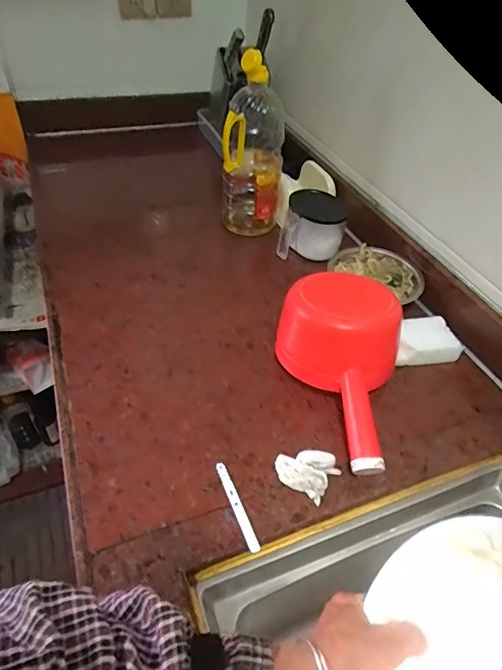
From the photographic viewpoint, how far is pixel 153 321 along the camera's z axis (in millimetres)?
690

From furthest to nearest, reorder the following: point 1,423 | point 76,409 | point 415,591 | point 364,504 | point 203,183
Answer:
point 203,183 > point 1,423 > point 76,409 > point 364,504 > point 415,591

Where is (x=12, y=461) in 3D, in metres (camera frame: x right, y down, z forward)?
(-0.664, 0.351, 1.256)

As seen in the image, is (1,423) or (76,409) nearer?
(76,409)

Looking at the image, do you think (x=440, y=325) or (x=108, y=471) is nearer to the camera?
(x=108, y=471)

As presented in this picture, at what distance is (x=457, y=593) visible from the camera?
1.082ft

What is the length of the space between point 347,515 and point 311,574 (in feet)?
0.243

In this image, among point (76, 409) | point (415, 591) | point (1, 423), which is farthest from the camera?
point (1, 423)

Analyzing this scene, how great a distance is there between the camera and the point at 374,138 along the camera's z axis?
0.860m

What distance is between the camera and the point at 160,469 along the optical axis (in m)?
0.524

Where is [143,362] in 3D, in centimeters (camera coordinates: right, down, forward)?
(-15.1, 3.8, 63.2)

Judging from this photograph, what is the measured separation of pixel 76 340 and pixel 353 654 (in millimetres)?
519

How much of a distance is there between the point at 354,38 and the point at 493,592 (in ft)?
3.061

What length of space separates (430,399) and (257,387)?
0.240 m

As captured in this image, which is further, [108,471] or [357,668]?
[108,471]

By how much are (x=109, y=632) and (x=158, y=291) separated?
1.779 feet

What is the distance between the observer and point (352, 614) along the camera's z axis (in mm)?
337

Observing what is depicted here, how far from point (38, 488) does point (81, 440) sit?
0.936 meters

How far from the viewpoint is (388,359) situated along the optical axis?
0.581m

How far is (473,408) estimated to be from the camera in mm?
616

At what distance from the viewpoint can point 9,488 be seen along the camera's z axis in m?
1.298

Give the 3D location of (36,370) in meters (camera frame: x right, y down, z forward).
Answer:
(-0.513, 0.085, 1.081)

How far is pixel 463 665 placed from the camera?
0.314 meters
